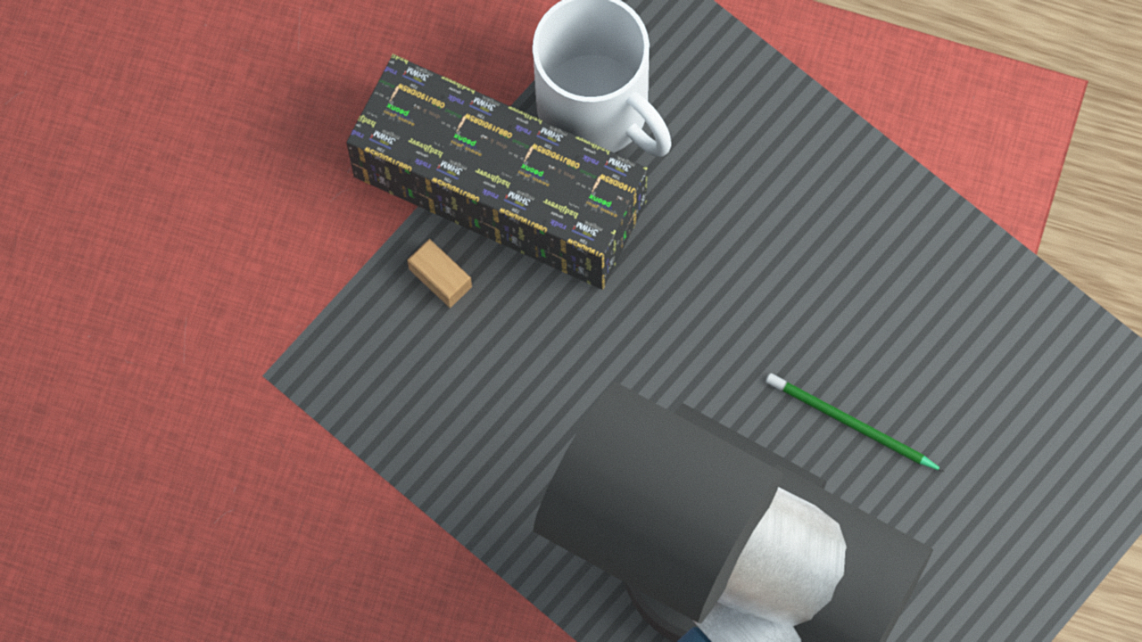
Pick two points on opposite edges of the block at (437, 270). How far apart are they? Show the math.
True size ≈ 4.4 cm
Endpoints: (417, 251), (463, 295)
Size in the image = √((463 - 417)² + (295 - 251)²) = 64 px
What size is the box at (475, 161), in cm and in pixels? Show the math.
True size ≈ 20.0 cm
Endpoints: (363, 110), (630, 231)
Size in the image = √((630 - 363)² + (231 - 110)²) = 293 px
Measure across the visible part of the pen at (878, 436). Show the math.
True size ≈ 13.6 cm
Endpoints: (767, 377), (943, 471)
Size in the image = √((943 - 767)² + (471 - 377)²) = 200 px
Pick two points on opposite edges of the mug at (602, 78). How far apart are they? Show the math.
True size ≈ 7.6 cm
Endpoints: (536, 83), (648, 76)
Size in the image = √((648 - 536)² + (83 - 76)²) = 112 px
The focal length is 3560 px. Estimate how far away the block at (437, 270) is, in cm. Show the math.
Depth = focal length × true size / size in the image = 3560 × 4.4 / 64 = 244.8 cm
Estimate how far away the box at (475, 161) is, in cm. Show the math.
Depth = focal length × true size / size in the image = 3560 × 20.0 / 293 = 243.0 cm
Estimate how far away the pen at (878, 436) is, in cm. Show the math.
Depth = focal length × true size / size in the image = 3560 × 13.6 / 200 = 242.1 cm
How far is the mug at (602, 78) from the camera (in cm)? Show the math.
Depth = focal length × true size / size in the image = 3560 × 7.6 / 112 = 241.6 cm
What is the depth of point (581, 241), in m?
2.397
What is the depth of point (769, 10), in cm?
252.5
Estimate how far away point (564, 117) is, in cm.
243.0
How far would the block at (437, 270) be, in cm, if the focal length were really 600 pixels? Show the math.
Depth = focal length × true size / size in the image = 600 × 4.4 / 64 = 41.2 cm
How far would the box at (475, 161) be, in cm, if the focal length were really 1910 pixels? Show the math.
Depth = focal length × true size / size in the image = 1910 × 20.0 / 293 = 130.4 cm
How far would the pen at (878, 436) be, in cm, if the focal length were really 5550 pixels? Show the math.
Depth = focal length × true size / size in the image = 5550 × 13.6 / 200 = 377.4 cm
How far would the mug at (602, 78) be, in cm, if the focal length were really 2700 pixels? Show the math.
Depth = focal length × true size / size in the image = 2700 × 7.6 / 112 = 183.2 cm
